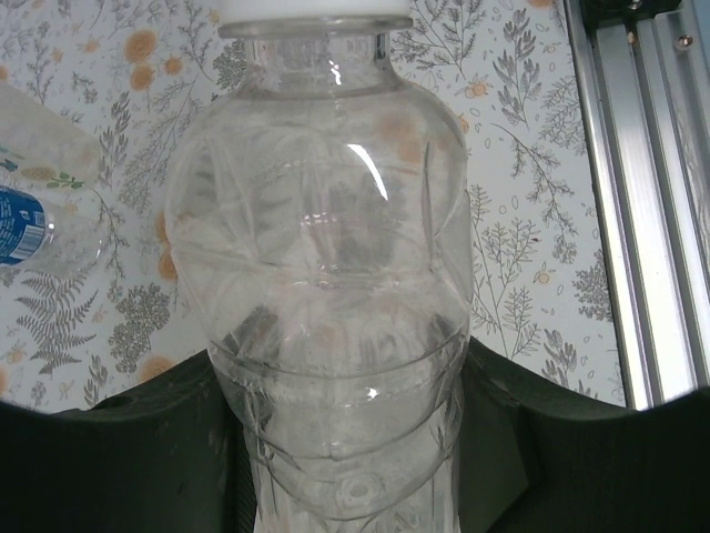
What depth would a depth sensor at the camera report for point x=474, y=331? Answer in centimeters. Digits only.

33.7

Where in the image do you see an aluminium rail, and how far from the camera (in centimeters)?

x=643, y=200, 32.6 cm

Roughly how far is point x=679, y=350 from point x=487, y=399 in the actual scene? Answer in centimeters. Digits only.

30.4

